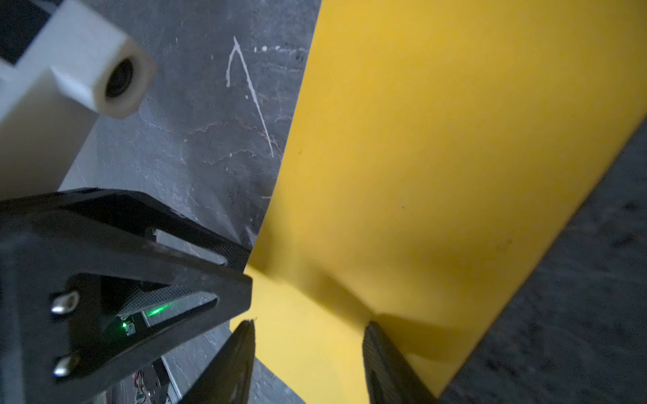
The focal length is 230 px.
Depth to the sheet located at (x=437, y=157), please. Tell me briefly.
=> Close to 7.3 cm.
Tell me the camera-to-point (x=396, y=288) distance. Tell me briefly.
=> Estimated at 8.6 cm.
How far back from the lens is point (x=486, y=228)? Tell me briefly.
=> Depth: 6.7 cm.
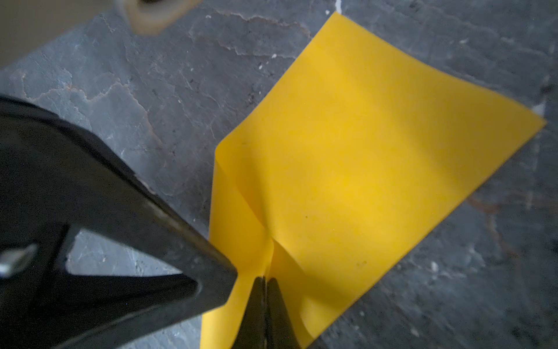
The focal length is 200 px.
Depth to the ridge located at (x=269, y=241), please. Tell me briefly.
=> Close to 10.0 cm.
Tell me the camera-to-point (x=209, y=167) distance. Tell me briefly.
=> Estimated at 12.0 cm.
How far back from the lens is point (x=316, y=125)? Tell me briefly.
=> Depth: 10.0 cm.
